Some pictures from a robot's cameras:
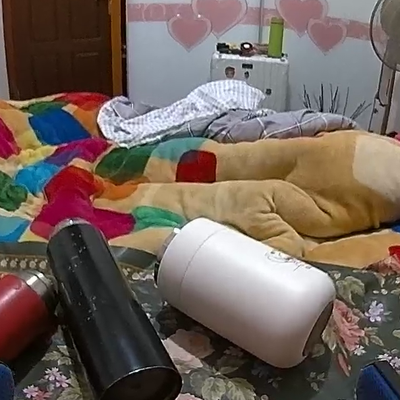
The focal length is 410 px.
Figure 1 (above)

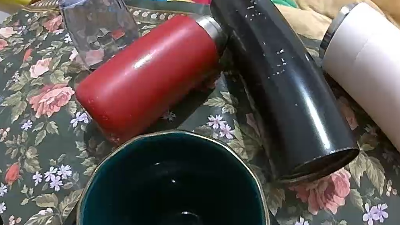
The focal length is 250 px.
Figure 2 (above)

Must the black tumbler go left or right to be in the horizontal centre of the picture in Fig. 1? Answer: right
